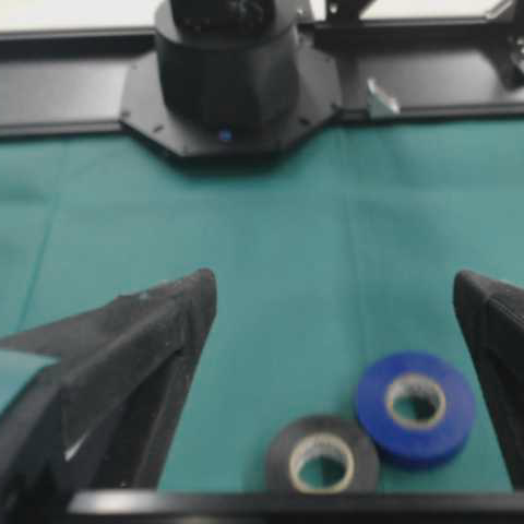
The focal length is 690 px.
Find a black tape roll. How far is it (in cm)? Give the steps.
Position in the image: (320, 436)
Edge pixels: (268, 454), (377, 454)
Size in pixels = 377 - 268 = 109 px
Actual size: about 6.4 cm
Depth = focal length * actual size / size in pixels = 690 * 6.4 / 109 = 40.5 cm
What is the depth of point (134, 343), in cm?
11.1
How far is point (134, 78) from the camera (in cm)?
68.0
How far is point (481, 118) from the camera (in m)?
0.68
